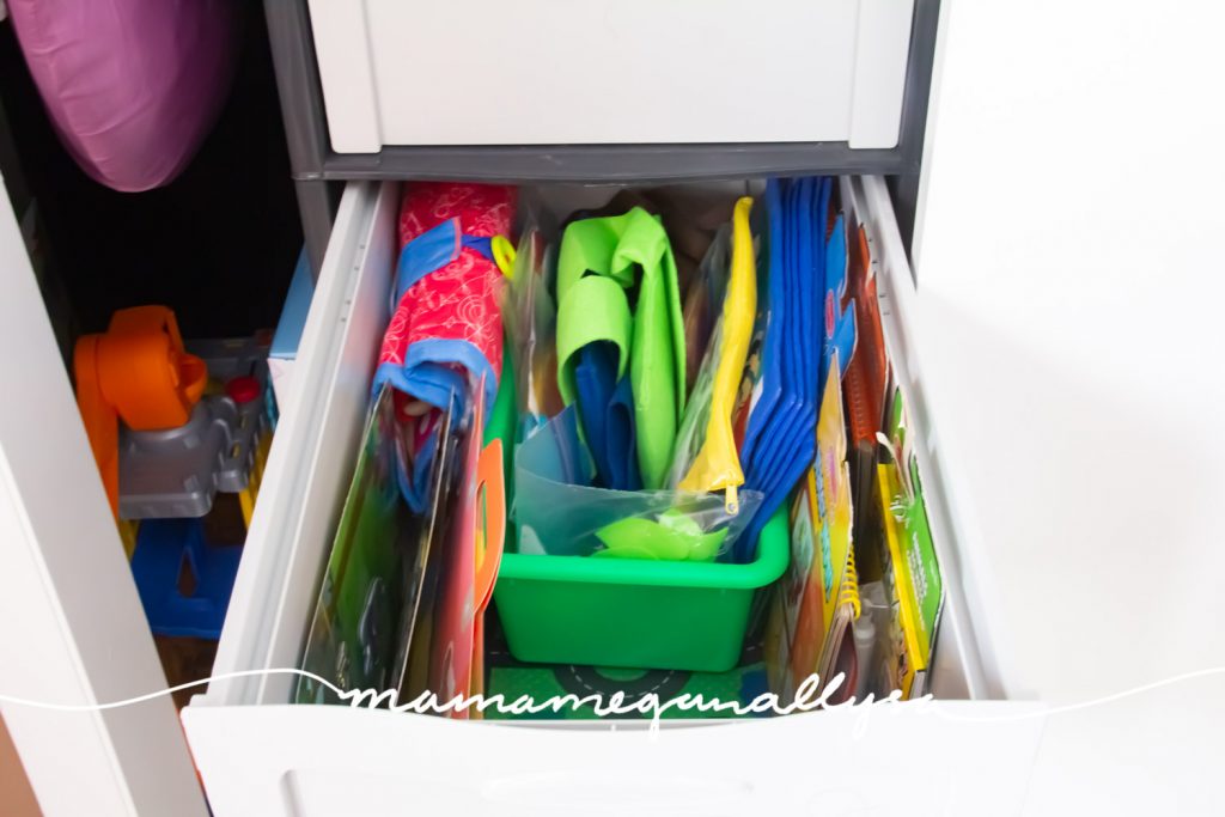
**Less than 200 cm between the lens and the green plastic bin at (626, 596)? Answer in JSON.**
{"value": true}

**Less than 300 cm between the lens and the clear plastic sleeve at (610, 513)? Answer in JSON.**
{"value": true}

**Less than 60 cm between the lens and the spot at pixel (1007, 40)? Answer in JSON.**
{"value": false}

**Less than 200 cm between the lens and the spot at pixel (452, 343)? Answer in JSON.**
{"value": true}

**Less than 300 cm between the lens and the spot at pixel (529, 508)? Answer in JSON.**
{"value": true}

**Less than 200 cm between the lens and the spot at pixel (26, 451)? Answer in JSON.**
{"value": true}

